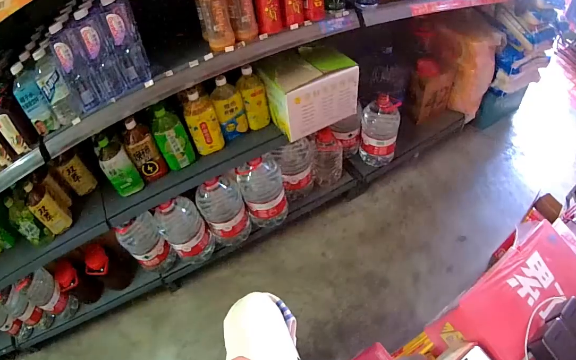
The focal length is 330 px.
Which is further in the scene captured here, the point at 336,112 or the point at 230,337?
the point at 336,112

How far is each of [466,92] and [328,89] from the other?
968 mm

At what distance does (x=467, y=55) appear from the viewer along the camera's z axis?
1331mm

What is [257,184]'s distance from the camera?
44.58 inches

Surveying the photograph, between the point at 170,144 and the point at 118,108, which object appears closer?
the point at 118,108

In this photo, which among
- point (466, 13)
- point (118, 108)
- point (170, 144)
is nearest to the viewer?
point (118, 108)

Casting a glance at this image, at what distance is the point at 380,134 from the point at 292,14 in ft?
2.207

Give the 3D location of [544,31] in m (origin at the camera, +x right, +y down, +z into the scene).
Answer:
(1.308, -0.772, 1.165)

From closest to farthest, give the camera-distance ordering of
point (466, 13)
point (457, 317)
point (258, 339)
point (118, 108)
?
point (457, 317) < point (258, 339) < point (118, 108) < point (466, 13)

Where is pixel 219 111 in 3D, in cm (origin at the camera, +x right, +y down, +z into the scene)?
(-20.3, -20.0, 94.0)

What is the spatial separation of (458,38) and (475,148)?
649mm

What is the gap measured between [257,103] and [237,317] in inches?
24.40

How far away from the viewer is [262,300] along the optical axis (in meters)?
0.680

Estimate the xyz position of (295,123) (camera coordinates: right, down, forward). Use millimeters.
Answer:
(21, -164, 939)

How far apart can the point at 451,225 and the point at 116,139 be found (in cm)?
137.1

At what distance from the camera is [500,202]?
1.389m

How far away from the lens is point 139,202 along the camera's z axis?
38.18 inches

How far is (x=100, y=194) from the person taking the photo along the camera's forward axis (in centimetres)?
93.6

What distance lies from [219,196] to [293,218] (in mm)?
453

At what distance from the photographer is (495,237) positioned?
132.2 cm

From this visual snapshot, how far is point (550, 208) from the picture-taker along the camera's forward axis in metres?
1.035

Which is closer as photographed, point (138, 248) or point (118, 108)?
point (118, 108)

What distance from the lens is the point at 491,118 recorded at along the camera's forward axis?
5.501 feet
